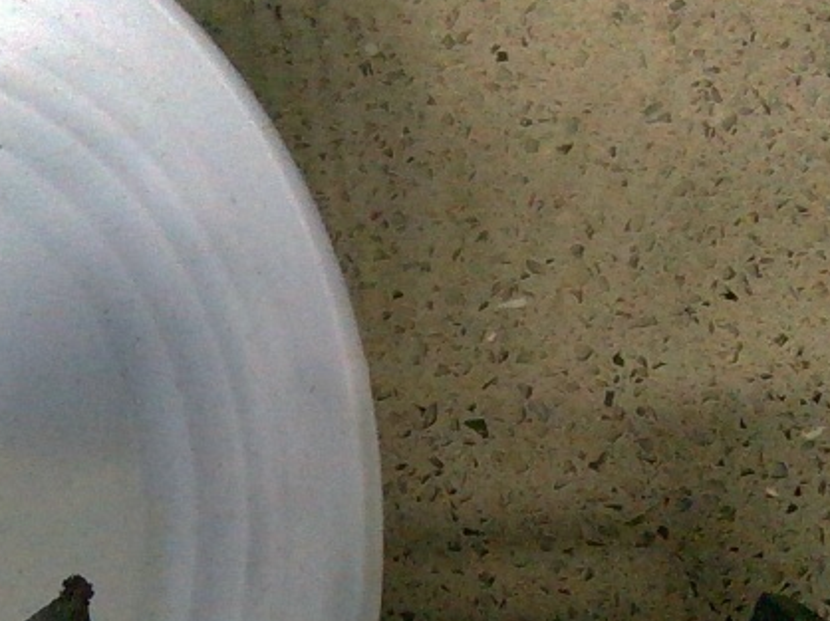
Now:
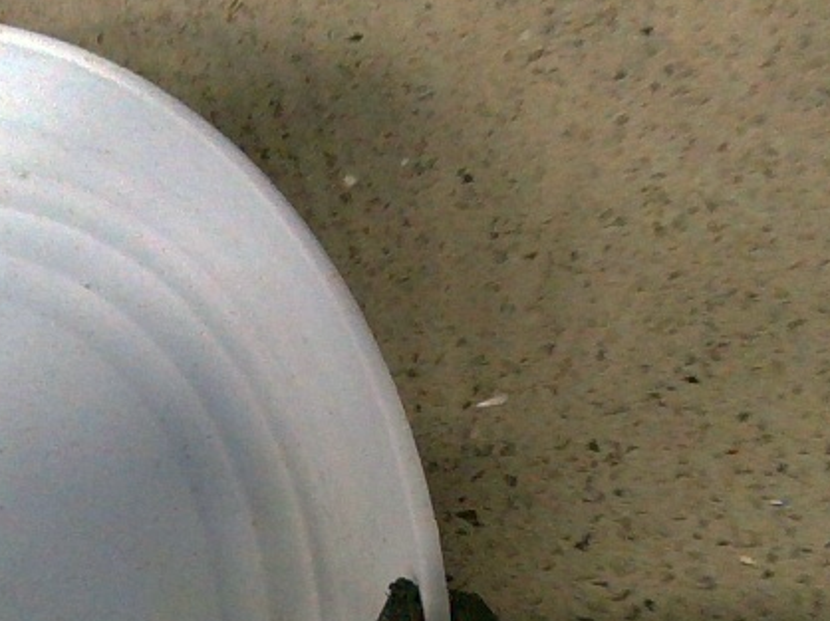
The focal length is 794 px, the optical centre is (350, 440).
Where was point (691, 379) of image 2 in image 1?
[730, 296]
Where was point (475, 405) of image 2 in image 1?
[493, 306]
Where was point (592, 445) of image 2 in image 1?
[617, 358]
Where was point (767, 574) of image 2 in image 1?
[791, 508]
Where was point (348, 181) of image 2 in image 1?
[369, 49]
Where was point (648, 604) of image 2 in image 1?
[662, 531]
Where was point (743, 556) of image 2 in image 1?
[768, 487]
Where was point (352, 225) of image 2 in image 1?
[371, 98]
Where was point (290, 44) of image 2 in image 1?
out of view
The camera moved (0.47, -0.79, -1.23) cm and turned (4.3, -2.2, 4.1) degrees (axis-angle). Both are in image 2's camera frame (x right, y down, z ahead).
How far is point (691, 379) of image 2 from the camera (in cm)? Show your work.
Same point in image 1: (730, 296)
Lens distortion: small
Without the rotation = (730, 296) rotated by (-4.3, 2.2, -4.1) degrees = (754, 327)
Parallax in x = 754 − 691 = 63 px
Pixels from centre = 754 − 350 = 404 px
Depth = (focal length × move right − pixels from centre × move ahead) / parallax = (794 × 0.47 − 404 × (-1.23)) / 63 = (373.18 − (-496.92)) / 63 = 870.1 / 63 = 13.8 cm
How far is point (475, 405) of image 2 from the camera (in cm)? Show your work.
Same point in image 1: (493, 306)
Lens distortion: small
Without the rotation = (493, 306) rotated by (-4.3, 2.2, -4.1) degrees = (515, 355)
Parallax in y = 355 − 405 = -50 px
Pixels from centre = 355 − 440 = -85 px
Depth = (focal length × move down − pixels from centre × move ahead) / parallax = (794 × (-0.79) − (-85) × (-1.23)) / (-50) = (-627.26 − 104.55) / (-50) = -731.81 / (-50) = 14.6 cm
